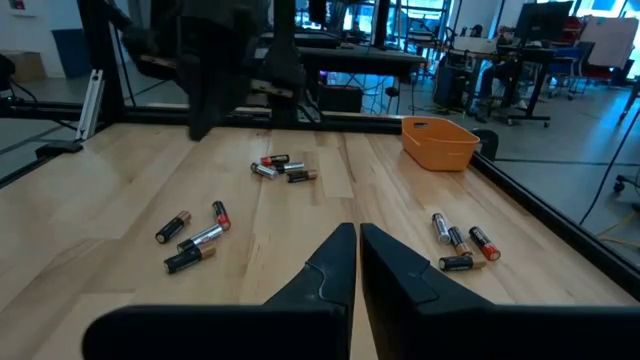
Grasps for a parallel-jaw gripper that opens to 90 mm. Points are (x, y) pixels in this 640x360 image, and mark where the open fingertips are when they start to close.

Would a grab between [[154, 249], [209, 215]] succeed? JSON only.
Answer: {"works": false, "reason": "slips"}

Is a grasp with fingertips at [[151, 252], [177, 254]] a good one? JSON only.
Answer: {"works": false, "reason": "misses"}

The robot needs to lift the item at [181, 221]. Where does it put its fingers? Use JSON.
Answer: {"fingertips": [[157, 221], [194, 238]]}

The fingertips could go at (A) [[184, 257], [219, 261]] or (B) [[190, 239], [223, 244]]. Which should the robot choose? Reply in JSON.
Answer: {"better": "B", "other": "finger_hits_object"}

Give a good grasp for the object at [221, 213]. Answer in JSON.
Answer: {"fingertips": [[189, 235], [227, 244]]}

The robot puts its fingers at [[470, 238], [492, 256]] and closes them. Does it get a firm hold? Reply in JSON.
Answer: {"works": false, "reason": "too_narrow"}

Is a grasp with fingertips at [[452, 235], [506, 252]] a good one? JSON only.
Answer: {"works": false, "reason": "blocked"}

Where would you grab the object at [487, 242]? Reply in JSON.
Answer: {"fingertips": [[464, 229], [501, 266]]}

